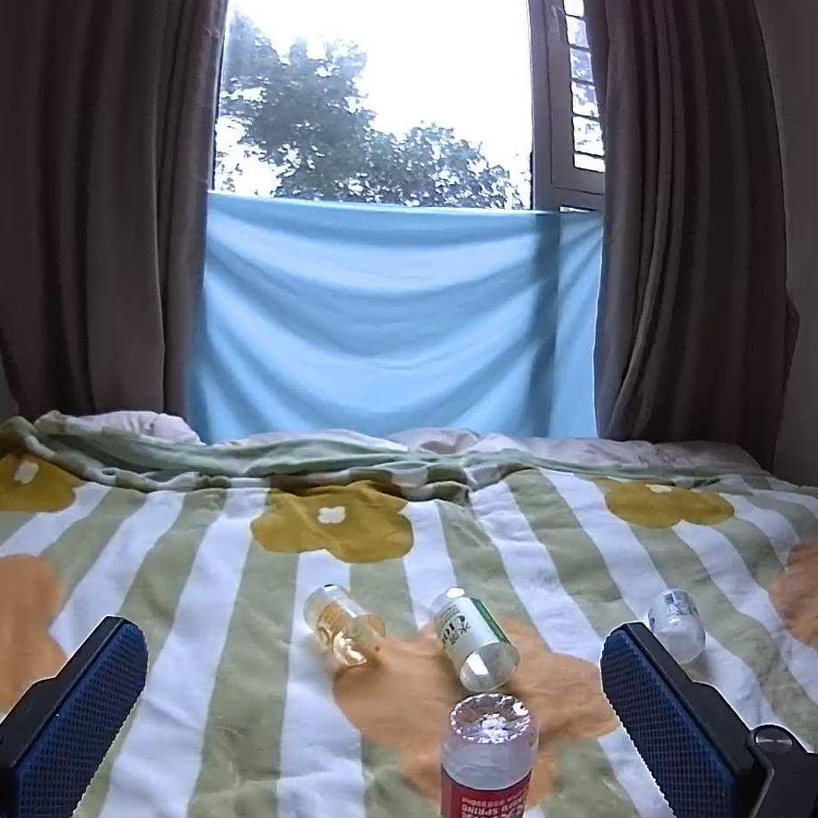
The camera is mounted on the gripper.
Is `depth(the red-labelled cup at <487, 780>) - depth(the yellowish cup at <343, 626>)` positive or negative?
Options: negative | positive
negative
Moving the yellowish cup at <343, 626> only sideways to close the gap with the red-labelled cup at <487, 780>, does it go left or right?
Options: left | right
right
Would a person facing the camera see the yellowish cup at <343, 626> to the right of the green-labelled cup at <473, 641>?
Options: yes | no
yes
